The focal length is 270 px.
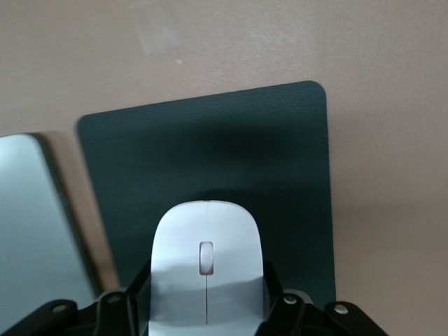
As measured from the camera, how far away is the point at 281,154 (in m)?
0.18

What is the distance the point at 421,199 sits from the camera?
18.2 centimetres

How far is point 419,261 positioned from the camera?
0.637ft

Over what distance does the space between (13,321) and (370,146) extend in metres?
0.29

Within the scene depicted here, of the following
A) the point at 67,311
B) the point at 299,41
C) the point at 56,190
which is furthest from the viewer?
the point at 56,190

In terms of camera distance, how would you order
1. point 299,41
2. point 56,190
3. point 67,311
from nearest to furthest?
1. point 67,311
2. point 299,41
3. point 56,190

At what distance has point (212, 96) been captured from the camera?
6.66 inches

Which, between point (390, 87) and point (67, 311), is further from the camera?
point (390, 87)

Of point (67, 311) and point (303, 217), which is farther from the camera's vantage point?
point (303, 217)

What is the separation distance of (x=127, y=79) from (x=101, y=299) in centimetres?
12.5

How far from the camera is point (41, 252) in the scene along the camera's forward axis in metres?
0.19

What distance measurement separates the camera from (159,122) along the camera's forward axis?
0.17 metres

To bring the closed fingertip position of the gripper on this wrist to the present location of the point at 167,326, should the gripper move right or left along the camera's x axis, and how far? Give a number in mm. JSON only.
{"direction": "left", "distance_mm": 20}

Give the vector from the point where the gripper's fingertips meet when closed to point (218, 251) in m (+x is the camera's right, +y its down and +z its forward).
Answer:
(0.006, -0.019, -0.019)

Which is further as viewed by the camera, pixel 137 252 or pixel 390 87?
pixel 137 252

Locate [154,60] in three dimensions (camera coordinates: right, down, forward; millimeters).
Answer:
(-44, -68, 166)

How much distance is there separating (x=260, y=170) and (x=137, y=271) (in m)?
0.12

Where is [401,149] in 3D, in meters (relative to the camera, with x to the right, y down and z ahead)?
(0.113, -0.014, 0.174)

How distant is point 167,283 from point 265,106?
0.383 feet

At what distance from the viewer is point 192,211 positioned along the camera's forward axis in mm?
150

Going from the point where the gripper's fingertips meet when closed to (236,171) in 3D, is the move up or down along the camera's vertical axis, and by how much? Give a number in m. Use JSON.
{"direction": "up", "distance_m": 0.062}

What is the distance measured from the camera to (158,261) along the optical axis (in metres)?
0.14

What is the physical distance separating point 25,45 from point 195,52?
4.13 inches

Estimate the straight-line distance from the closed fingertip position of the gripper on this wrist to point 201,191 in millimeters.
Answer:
53

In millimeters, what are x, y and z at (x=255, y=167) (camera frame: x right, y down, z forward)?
(19, -2, 179)

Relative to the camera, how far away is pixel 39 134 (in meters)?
0.18

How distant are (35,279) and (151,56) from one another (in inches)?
7.08
